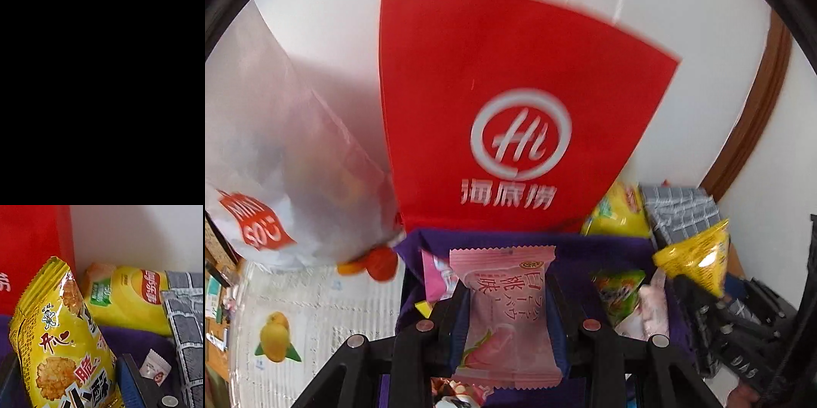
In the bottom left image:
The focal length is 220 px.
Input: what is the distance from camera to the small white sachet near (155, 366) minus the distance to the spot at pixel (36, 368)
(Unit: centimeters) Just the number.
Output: 12.3
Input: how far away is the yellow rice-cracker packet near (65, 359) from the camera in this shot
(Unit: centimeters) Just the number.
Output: 9.0
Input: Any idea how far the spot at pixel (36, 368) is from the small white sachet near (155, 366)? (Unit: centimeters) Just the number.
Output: 15.1
